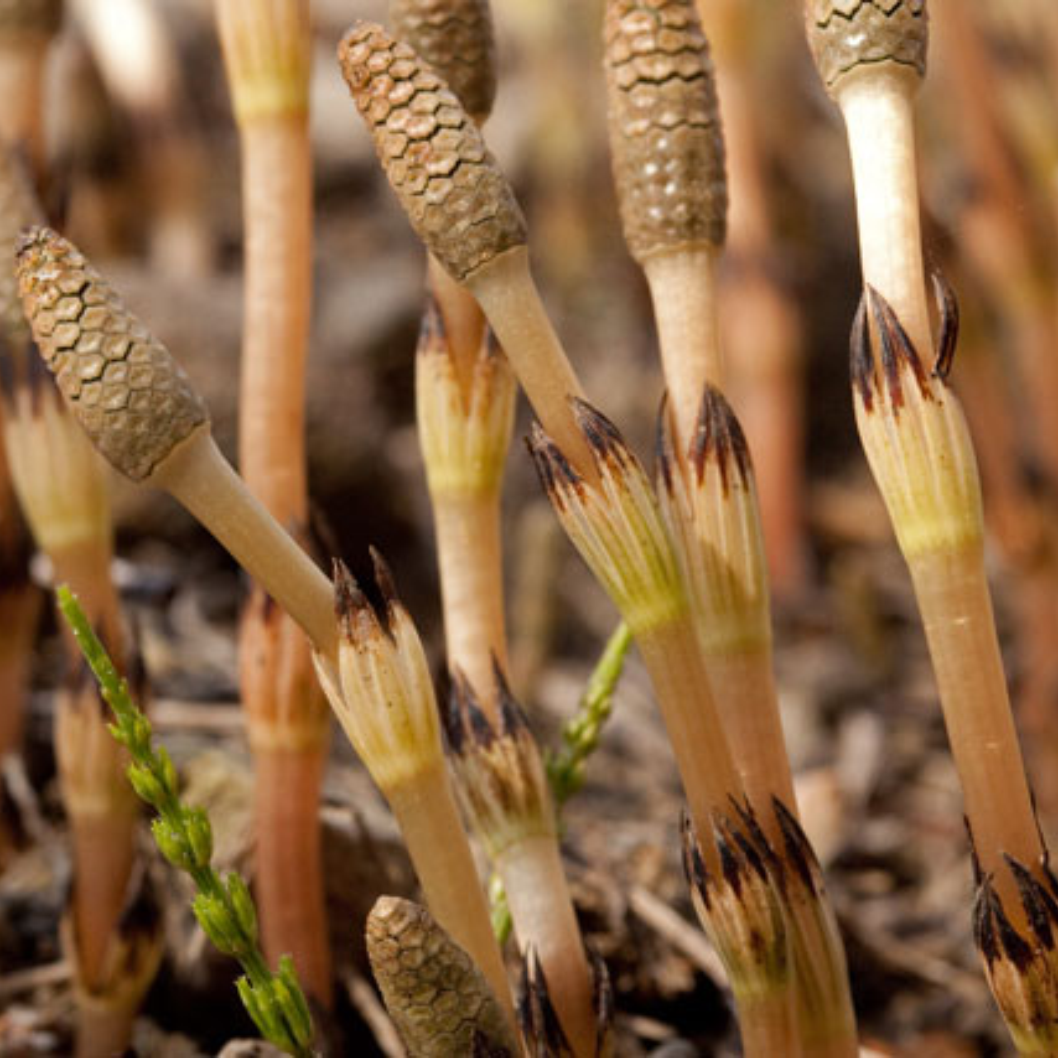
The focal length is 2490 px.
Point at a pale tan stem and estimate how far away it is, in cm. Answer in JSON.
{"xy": [276, 313], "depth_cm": 22.2}
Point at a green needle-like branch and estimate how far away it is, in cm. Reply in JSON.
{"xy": [588, 722], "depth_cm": 21.6}
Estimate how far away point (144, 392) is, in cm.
18.8
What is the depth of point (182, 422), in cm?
18.9
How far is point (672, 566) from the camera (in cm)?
19.2
